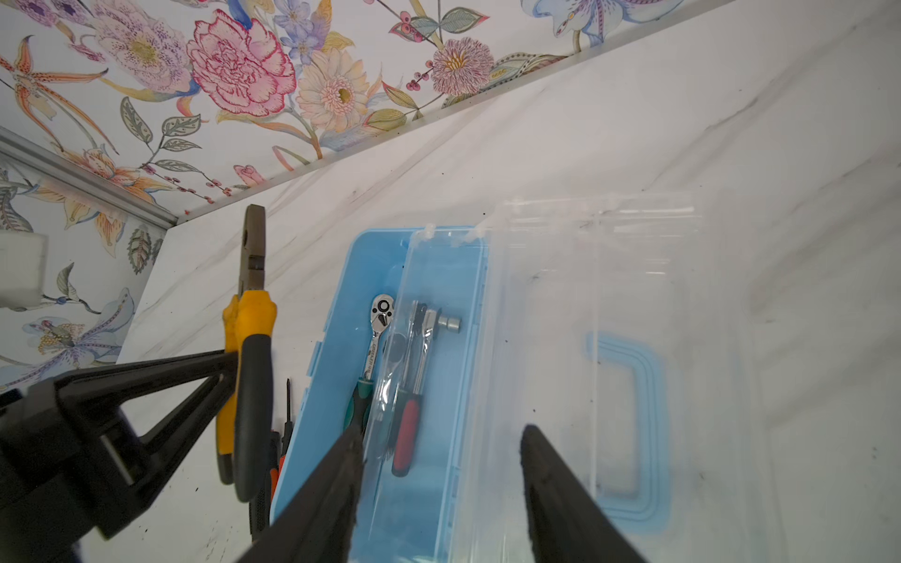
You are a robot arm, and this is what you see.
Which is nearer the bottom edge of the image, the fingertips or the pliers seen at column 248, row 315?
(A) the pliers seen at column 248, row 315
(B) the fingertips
B
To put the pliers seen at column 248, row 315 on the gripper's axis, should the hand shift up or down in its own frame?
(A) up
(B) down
B
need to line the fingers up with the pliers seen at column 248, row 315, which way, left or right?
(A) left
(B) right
A
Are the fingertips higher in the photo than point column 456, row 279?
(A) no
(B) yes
A
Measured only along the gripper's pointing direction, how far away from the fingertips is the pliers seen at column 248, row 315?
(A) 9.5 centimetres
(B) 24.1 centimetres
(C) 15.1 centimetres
A
